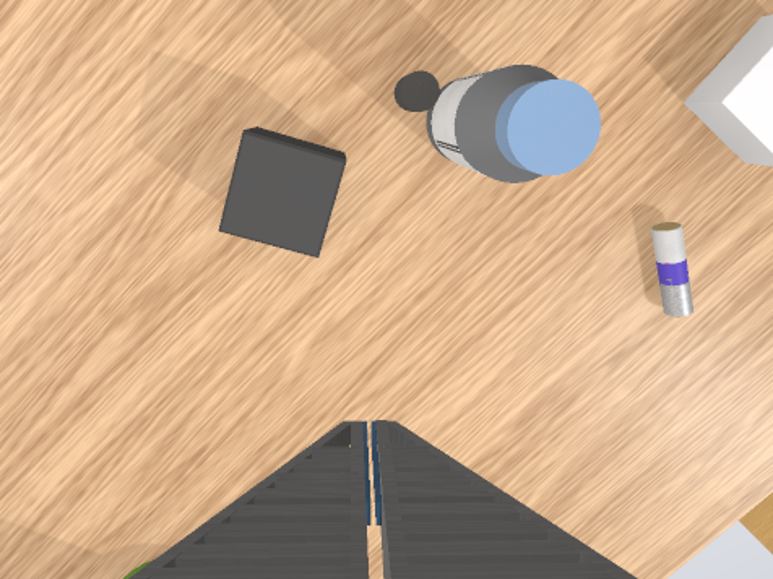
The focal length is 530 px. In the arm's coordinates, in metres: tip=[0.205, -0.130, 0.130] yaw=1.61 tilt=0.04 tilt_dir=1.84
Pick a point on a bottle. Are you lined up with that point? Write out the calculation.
Bottle: at (515, 124)
Going straight down, the gripper lands at: (346, 235)
Offset right in the image ≈ 0.050 m
Offset up in the image ≈ 0.061 m
Image right, in the arm's axes = (cos(yaw), sin(yaw)) = (cos(1.61), sin(1.61)) = (-0.039, 0.999)
Image up, in the arm's axes = (-sin(yaw), cos(yaw)) = (-0.999, -0.039)
Move = offset right × image right + offset up × image up = 0.050 × (-0.039, 0.999) + 0.061 × (-0.999, -0.039) = (-0.063, 0.048) m
Goal = tip + move = (0.205, -0.130) + (-0.063, 0.048) = (0.142, -0.082) m
Distance to move = √((-0.063)² + 0.048²) = 0.079 m
Lined up (within 0.02 m)? 0.079 ≥ 0.02, so no
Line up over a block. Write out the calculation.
Block: at (283, 192)
Going straight down, the gripper lands at: (346, 235)
Offset right in the image ≈ -0.029 m
Offset up in the image ≈ 0.031 m
Image right, in the arm's axes = (cos(yaw), sin(yaw)) = (cos(1.61), sin(1.61)) = (-0.039, 0.999)
Image up, in the arm's axes = (-sin(yaw), cos(yaw)) = (-0.999, -0.039)
Move = offset right × image right + offset up × image up = -0.029 × (-0.039, 0.999) + 0.031 × (-0.999, -0.039) = (-0.030, -0.030) m
Goal = tip + move = (0.205, -0.130) + (-0.030, -0.030) = (0.175, -0.160) m
Distance to move = √((-0.030)² + (-0.030)²) = 0.042 m
Already lined up (within 0.02 m)? 0.042 ≥ 0.02, so no
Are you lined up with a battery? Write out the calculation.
Battery: at (673, 268)
Going straight down, the gripper lands at: (346, 235)
Offset right in the image ≈ 0.171 m
Offset up in the image ≈ -0.017 m
Image right, in the arm's axes = (cos(yaw), sin(yaw)) = (cos(1.61), sin(1.61)) = (-0.039, 0.999)
Image up, in the arm's axes = (-sin(yaw), cos(yaw)) = (-0.999, -0.039)
Move = offset right × image right + offset up × image up = 0.171 × (-0.039, 0.999) + (-0.017) × (-0.999, -0.039) = (0.010, 0.171) m
Goal = tip + move = (0.205, -0.130) + (0.010, 0.171) = (0.215, 0.041) m
Distance to move = √(0.010² + 0.171²) = 0.171 m
Lined up (within 0.02 m)? 0.171 ≥ 0.02, so no
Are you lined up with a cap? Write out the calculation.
Cap: at (418, 91)
Going straight down, the gripper lands at: (346, 235)
Offset right in the image ≈ 0.033 m
Offset up in the image ≈ 0.074 m
Image right, in the arm's axes = (cos(yaw), sin(yaw)) = (cos(1.61), sin(1.61)) = (-0.039, 0.999)
Image up, in the arm's axes = (-sin(yaw), cos(yaw)) = (-0.999, -0.039)
Move = offset right × image right + offset up × image up = 0.033 × (-0.039, 0.999) + 0.074 × (-0.999, -0.039) = (-0.075, 0.030) m
Goal = tip + move = (0.205, -0.130) + (-0.075, 0.030) = (0.130, -0.100) m
Distance to move = √((-0.075)² + 0.030²) = 0.081 m
Lined up (within 0.02 m)? 0.081 ≥ 0.02, so no
